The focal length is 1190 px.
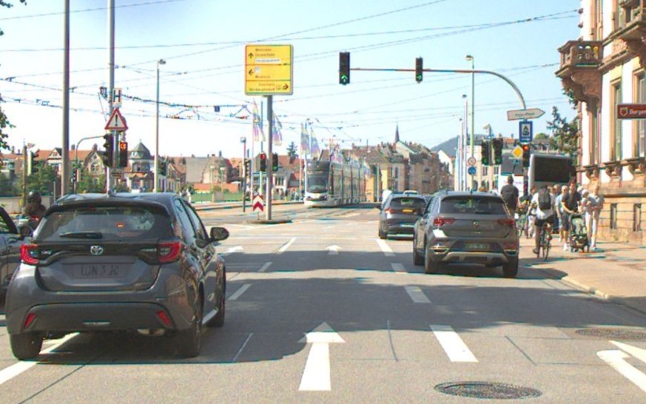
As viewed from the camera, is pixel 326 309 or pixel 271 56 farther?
pixel 271 56

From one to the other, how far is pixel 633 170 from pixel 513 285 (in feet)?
55.1

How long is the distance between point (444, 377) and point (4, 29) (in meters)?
19.3

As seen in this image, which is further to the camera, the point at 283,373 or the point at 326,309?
the point at 326,309

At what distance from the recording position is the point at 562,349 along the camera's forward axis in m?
11.6

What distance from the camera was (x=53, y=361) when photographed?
10719mm

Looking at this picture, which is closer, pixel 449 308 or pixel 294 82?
pixel 449 308

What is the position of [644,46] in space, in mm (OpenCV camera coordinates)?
(8731, -4002, 32191)

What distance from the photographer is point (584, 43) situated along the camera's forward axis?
40.0m

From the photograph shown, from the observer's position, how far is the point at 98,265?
10.3 m

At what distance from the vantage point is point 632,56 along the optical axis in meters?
35.7

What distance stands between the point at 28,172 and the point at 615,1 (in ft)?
73.7

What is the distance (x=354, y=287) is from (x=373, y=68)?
25692mm

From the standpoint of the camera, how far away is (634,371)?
10434 millimetres

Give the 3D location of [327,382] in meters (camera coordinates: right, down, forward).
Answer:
(0.04, 1.36, 9.49)

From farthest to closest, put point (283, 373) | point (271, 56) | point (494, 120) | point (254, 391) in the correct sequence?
point (271, 56), point (494, 120), point (283, 373), point (254, 391)

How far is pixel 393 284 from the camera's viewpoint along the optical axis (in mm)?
19722

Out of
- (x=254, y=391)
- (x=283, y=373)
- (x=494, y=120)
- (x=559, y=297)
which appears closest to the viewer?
(x=254, y=391)

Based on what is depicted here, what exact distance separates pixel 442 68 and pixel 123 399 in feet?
120

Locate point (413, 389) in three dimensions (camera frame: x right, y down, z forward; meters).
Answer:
(0.68, 1.36, 9.09)

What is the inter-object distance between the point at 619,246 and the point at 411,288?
14526 millimetres

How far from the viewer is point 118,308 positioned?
33.4 feet

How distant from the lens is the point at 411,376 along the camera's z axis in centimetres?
977
